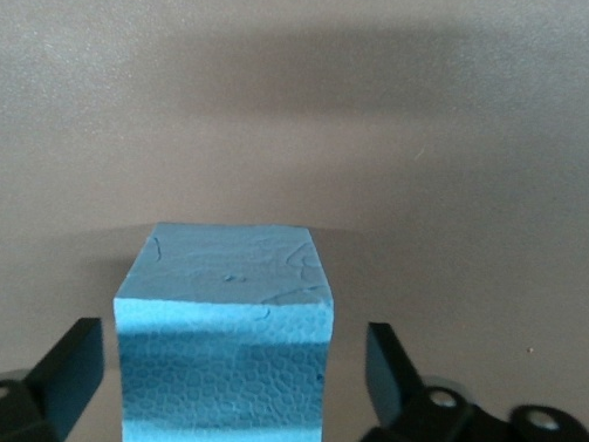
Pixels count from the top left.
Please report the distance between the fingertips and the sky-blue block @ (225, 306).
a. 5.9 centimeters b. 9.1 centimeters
a. 5.9 centimeters
